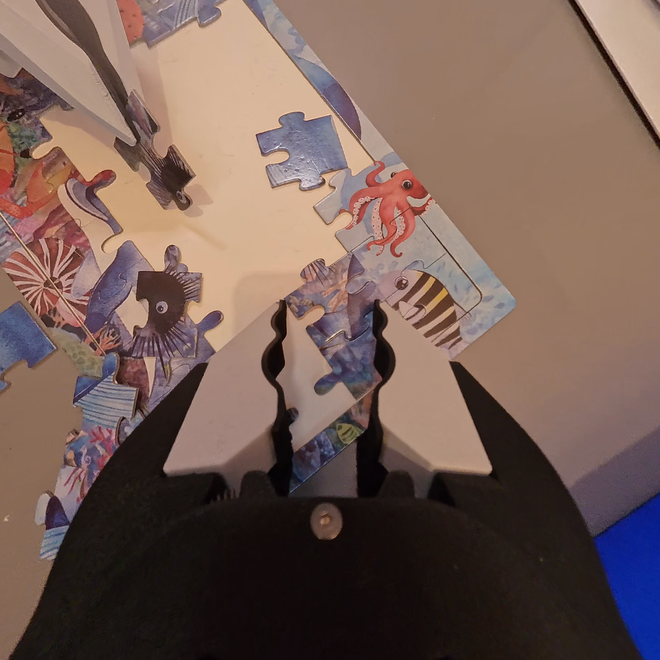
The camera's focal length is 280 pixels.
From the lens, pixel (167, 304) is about 15.4 centimetres away.
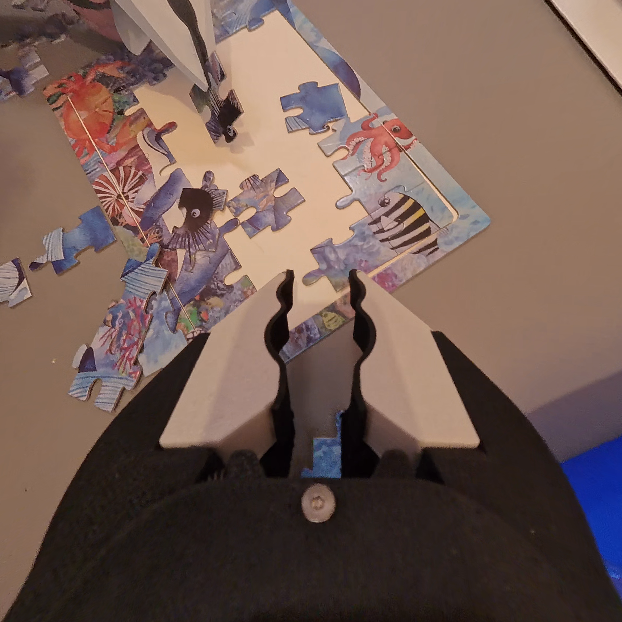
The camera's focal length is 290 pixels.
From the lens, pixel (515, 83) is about 20.3 centimetres away.
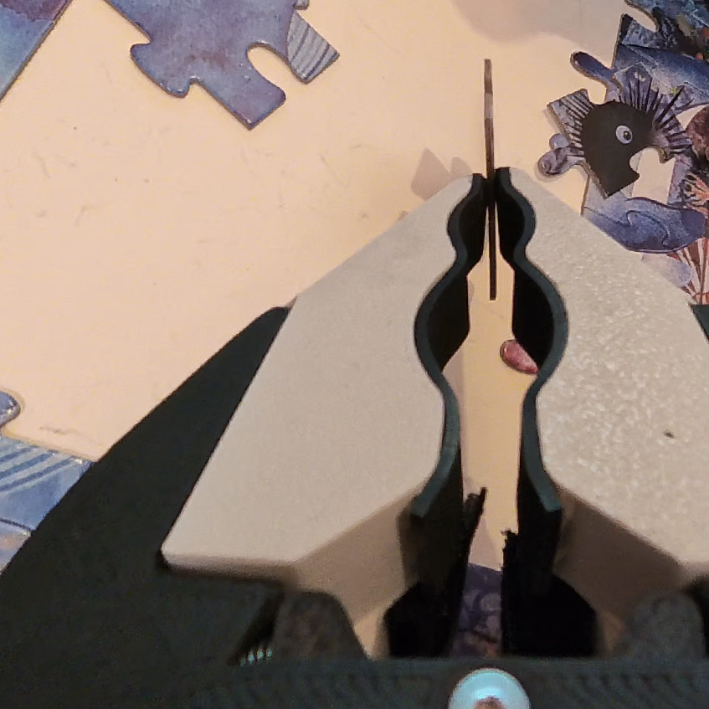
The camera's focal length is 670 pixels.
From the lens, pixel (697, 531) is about 6.4 centimetres away.
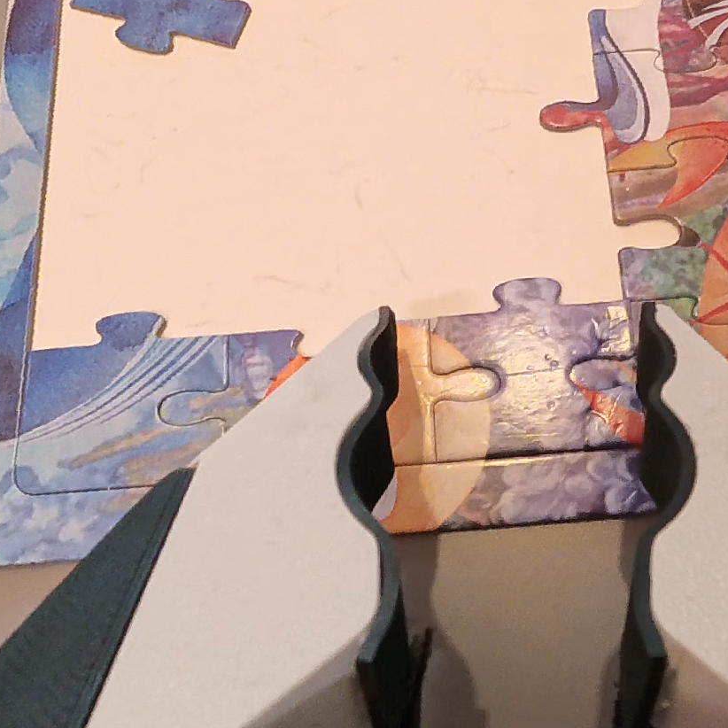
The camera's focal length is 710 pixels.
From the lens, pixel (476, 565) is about 15.1 centimetres away.
